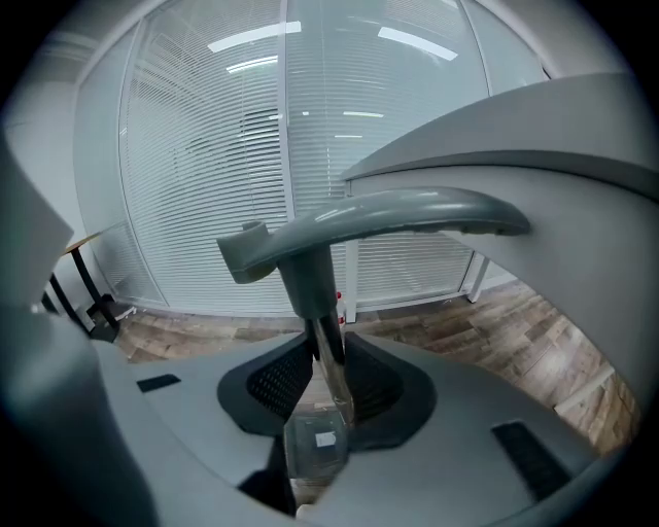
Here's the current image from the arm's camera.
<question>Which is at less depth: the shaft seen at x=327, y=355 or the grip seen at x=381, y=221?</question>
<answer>grip</answer>
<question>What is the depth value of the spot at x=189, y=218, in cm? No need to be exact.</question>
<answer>60</answer>
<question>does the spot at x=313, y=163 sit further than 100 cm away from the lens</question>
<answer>no</answer>
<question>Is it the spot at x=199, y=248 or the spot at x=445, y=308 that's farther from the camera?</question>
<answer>spot at x=445, y=308</answer>
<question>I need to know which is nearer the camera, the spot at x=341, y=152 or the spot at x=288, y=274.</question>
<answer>spot at x=288, y=274</answer>
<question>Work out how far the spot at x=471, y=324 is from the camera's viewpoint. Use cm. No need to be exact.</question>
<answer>74</answer>
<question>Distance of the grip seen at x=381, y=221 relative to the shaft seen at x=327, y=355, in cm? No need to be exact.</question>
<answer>9</answer>
